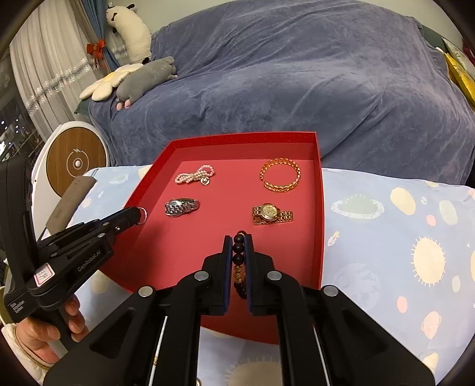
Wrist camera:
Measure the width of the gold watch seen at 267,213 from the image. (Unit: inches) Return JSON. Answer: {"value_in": 1}
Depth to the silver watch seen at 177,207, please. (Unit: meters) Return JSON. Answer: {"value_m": 0.24}
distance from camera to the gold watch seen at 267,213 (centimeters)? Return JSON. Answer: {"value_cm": 20}
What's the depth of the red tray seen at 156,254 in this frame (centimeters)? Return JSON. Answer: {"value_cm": 21}
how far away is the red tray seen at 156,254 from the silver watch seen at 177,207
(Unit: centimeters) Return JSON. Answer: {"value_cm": 7}
